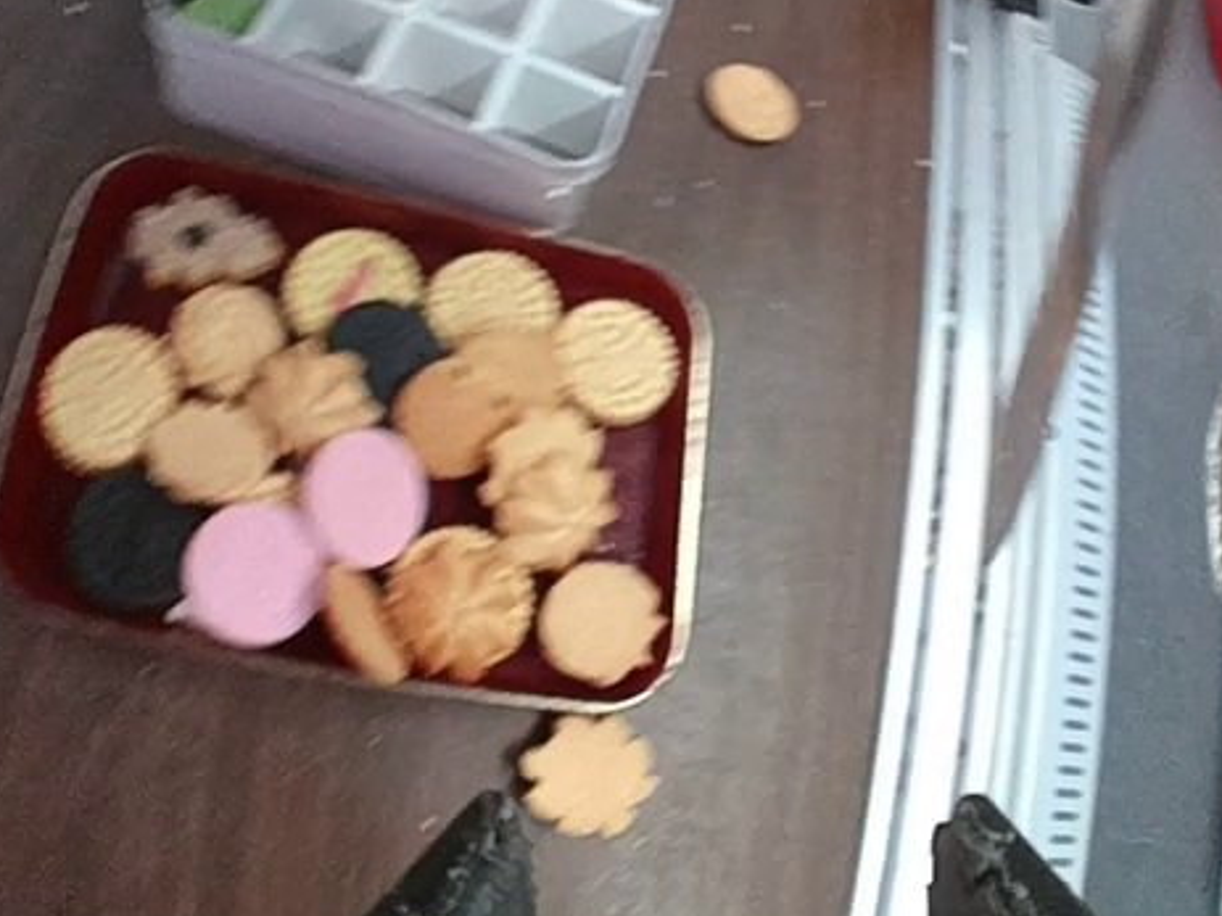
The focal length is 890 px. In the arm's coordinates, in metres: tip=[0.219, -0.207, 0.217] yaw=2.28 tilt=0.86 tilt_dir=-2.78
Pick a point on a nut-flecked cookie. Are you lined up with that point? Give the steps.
Nut-flecked cookie: pixel (109, 386)
Spot straight below the gripper: (499, 746)
Gap right in the picture ≈ -0.146 m
Gap up in the picture ≈ 0.102 m
Picture right, in the arm's axes = (cos(yaw), sin(yaw)) = (cos(2.28), sin(2.28)) = (-0.651, 0.759)
Picture up, in the arm's axes = (-sin(yaw), cos(yaw)) = (-0.759, -0.651)
Move = gap right × picture right + gap up × picture up = -0.146 × (-0.651, 0.759) + 0.102 × (-0.759, -0.651) = (0.018, -0.177) m
Target = tip + move = (0.219, -0.207) + (0.018, -0.177) = (0.237, -0.384) m
Length of the move = √(0.018² + (-0.177)²) = 0.178 m
Lined up (within 0.02 m)? 0.178 ≥ 0.02, so no
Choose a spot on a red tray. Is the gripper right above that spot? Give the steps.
Red tray: pixel (85, 289)
Spot straight below the gripper: (499, 746)
Gap right in the picture ≈ -0.166 m
Gap up in the picture ≈ 0.136 m
Picture right, in the arm's axes = (cos(yaw), sin(yaw)) = (cos(2.28), sin(2.28)) = (-0.651, 0.759)
Picture up, in the arm's axes = (-sin(yaw), cos(yaw)) = (-0.759, -0.651)
Move = gap right × picture right + gap up × picture up = -0.166 × (-0.651, 0.759) + 0.136 × (-0.759, -0.651) = (0.005, -0.215) m
Target = tip + move = (0.219, -0.207) + (0.005, -0.215) = (0.224, -0.422) m
Length of the move = √(0.005² + (-0.215)²) = 0.215 m
Lined up (within 0.02 m)? 0.215 ≥ 0.02, so no
